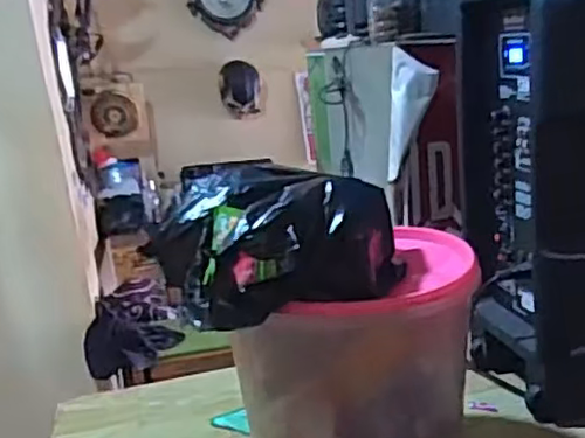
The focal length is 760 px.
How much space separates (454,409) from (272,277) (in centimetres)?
22.5

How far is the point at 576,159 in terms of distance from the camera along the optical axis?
0.81 meters

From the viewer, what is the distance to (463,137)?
1016mm

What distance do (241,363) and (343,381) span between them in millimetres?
112

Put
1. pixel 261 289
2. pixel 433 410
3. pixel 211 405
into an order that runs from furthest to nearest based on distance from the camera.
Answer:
1. pixel 211 405
2. pixel 433 410
3. pixel 261 289

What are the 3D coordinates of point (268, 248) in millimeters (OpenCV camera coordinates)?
(-19, 25, 636)

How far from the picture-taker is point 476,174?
100.7cm

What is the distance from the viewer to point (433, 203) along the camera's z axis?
137.8 cm

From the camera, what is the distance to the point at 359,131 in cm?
157.7

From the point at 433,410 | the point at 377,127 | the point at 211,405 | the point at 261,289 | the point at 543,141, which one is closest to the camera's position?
the point at 261,289

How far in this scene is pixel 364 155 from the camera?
1.57m

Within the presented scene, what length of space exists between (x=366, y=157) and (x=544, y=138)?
76.7 cm

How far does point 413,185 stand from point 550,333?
56.9 centimetres

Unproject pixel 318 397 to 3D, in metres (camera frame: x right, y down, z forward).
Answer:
(0.024, 0.164, 0.689)

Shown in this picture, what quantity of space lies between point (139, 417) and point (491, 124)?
23.22 inches

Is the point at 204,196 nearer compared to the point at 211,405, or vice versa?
the point at 204,196

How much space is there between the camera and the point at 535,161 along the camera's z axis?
0.81 meters

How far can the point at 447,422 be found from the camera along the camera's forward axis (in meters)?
0.71

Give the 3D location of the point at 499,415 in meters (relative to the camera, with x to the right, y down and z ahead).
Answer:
(0.257, 0.245, 0.915)

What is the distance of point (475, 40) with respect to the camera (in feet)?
3.15

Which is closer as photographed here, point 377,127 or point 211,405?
point 211,405

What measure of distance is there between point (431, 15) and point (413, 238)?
2.588ft

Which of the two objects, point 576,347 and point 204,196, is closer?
point 204,196
